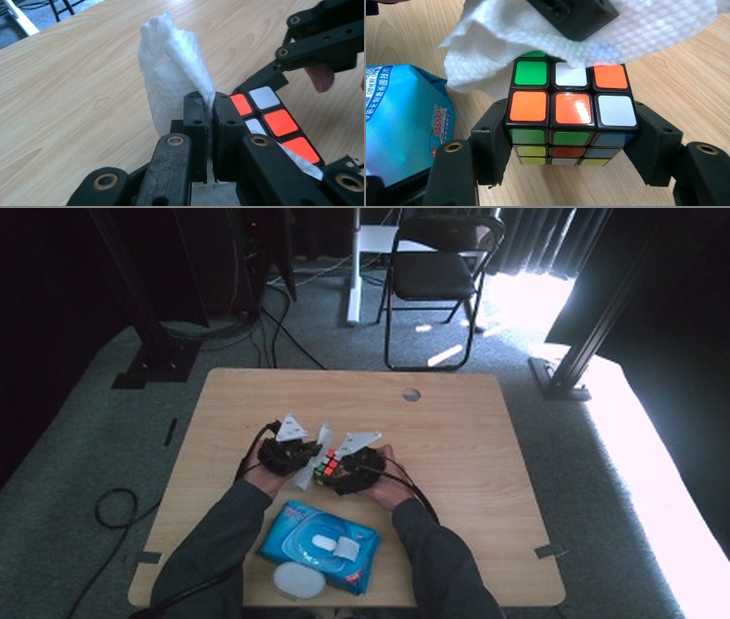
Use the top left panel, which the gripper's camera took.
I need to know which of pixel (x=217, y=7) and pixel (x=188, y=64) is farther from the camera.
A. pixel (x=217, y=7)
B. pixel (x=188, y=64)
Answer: A
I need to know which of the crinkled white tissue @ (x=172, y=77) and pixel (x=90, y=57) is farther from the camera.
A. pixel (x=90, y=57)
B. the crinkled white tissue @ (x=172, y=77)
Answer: A
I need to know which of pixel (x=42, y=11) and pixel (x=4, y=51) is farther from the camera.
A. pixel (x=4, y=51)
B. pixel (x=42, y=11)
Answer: B
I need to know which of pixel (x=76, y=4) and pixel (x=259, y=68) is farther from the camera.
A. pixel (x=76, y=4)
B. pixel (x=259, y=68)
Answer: A
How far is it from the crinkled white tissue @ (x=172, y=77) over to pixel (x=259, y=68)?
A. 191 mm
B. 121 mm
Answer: A
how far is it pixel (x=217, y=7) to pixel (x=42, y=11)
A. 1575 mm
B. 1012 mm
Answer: A
